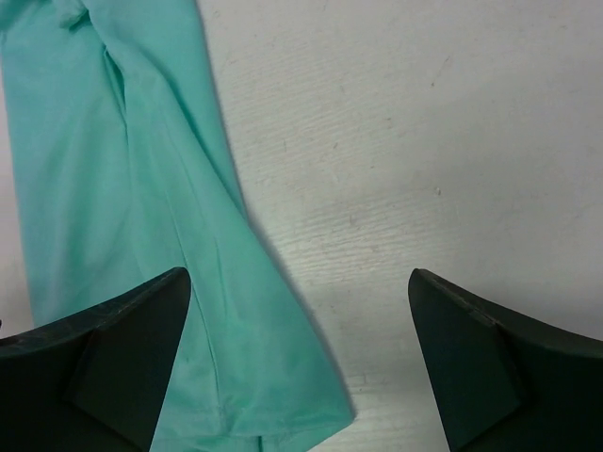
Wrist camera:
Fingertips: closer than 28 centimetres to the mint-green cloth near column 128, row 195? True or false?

True

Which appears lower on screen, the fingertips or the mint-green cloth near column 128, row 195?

The fingertips

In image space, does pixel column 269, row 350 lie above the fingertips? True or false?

False

